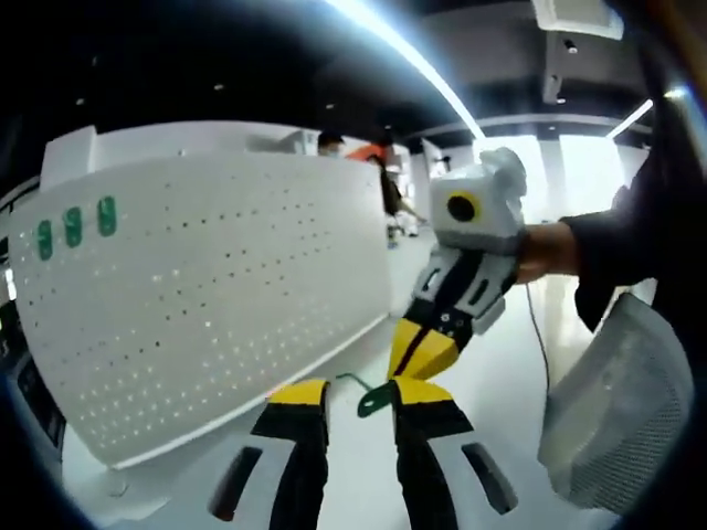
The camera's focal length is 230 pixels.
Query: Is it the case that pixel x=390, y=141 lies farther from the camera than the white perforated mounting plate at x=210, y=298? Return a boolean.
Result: True
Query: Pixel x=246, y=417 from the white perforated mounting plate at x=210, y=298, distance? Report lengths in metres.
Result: Around 0.185 m
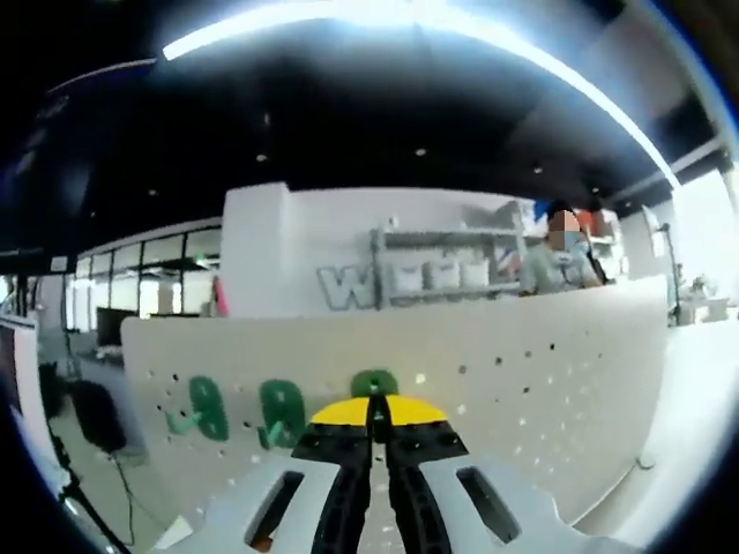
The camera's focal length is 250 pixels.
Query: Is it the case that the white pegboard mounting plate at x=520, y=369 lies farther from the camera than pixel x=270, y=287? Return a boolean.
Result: False
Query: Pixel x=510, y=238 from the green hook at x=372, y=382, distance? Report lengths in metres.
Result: Around 2.739 m
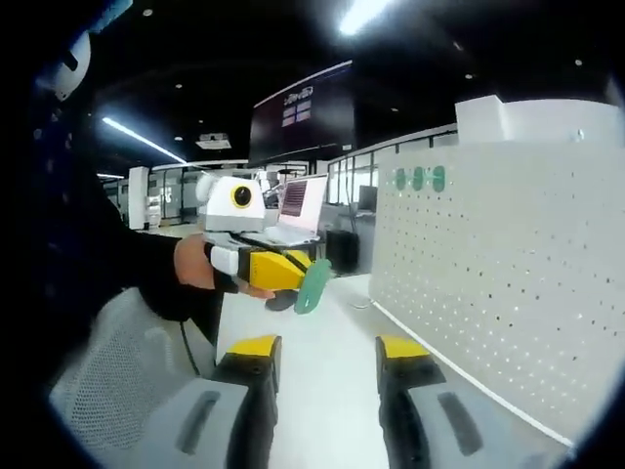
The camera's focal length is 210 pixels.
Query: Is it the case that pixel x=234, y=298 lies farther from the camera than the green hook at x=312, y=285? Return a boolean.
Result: True
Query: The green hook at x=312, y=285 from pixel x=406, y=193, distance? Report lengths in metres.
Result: Around 0.326 m
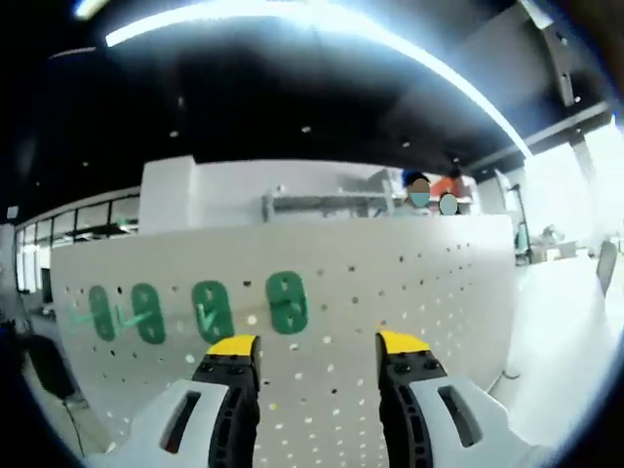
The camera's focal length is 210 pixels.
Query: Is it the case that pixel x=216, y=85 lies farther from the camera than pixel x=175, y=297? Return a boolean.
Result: True
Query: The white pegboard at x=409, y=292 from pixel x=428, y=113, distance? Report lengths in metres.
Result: Around 3.038 m
